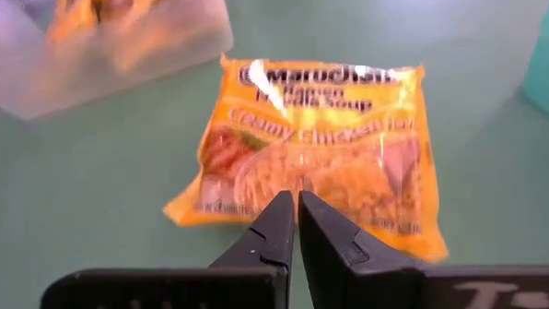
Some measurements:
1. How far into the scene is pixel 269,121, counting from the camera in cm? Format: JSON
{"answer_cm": 17.3}
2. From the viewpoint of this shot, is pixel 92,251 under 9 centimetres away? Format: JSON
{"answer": false}
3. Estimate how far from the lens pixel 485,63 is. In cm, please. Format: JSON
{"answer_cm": 22.2}
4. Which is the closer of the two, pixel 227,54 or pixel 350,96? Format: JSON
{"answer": "pixel 350,96"}
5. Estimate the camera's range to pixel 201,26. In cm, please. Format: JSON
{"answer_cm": 26.9}
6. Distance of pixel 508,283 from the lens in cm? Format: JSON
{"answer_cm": 3.5}
